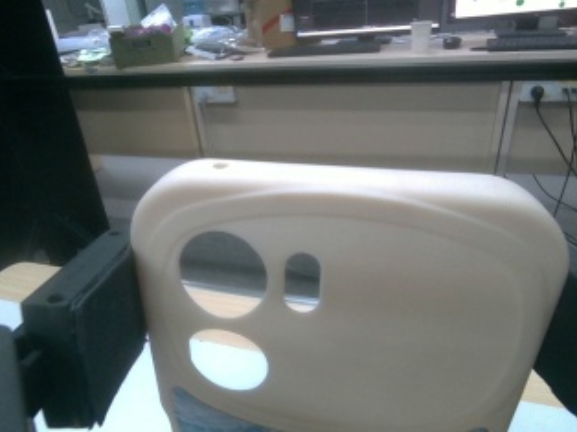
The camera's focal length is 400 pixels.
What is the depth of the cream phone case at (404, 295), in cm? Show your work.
True size ≈ 8.1 cm
Endpoints: (144, 295), (557, 295)
Size in the image = 557 - 144 = 413 px
Depth = focal length * true size / size in the image = 400 * 8.1 / 413 = 7.8 cm
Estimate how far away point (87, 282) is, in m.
0.070
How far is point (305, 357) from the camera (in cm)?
8.3
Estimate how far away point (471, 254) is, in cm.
7.0
